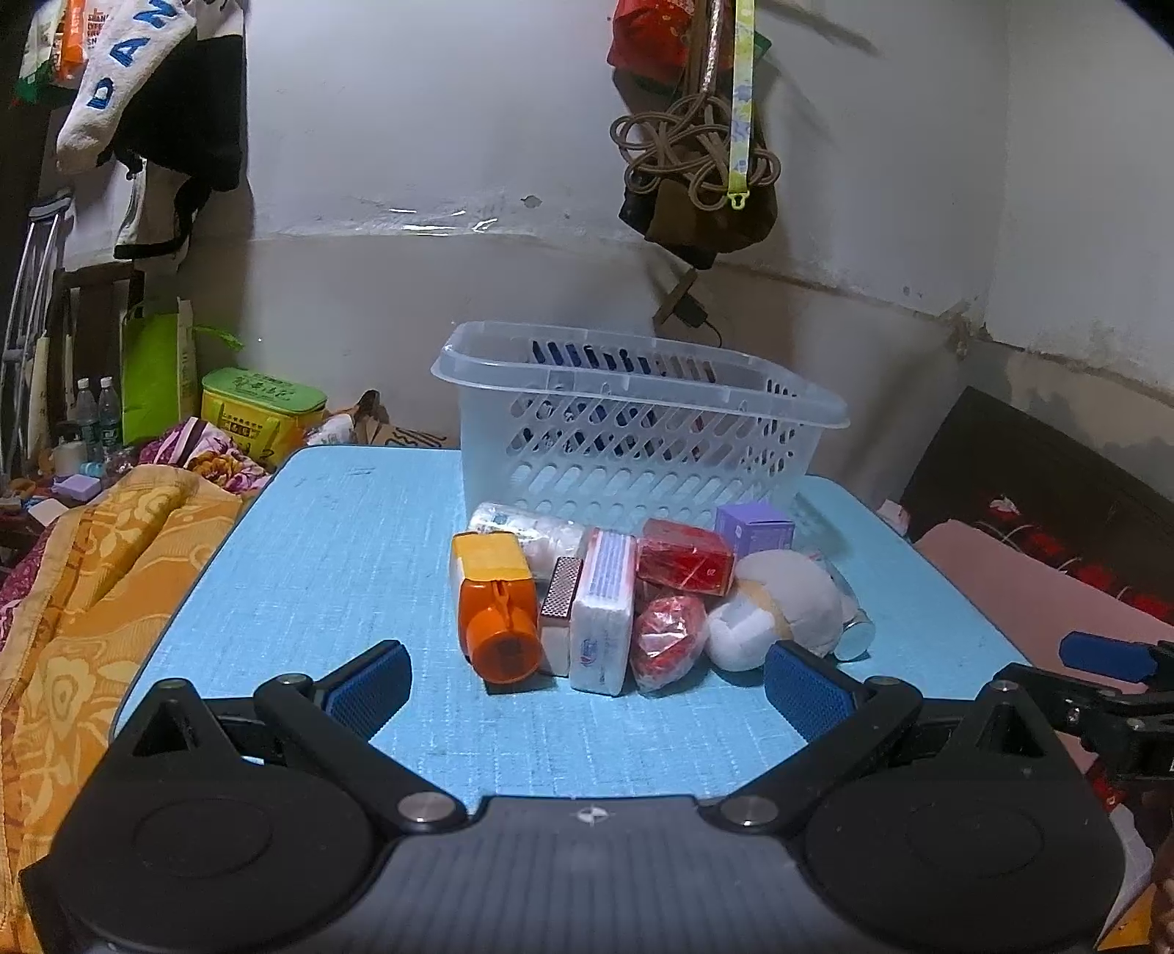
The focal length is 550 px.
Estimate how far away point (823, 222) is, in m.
1.007
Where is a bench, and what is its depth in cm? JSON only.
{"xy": [331, 551], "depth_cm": 33.4}
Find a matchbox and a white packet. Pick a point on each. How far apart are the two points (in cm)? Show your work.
Matchbox: pixel (560, 606), depth ~ 25.7 cm
White packet: pixel (604, 613), depth ~ 23.5 cm
Offset across the image ~ 2.0 cm
Depth offset = 25.7 - 23.5 = 2.2 cm
Straight-line distance = sqrt(offset across the image**2 + depth offset**2) = sqrt(2.0**2 + 2.2**2) = 3.0 cm
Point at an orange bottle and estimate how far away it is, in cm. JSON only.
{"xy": [496, 613], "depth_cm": 24.2}
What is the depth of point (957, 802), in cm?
5.1
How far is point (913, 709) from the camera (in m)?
0.079
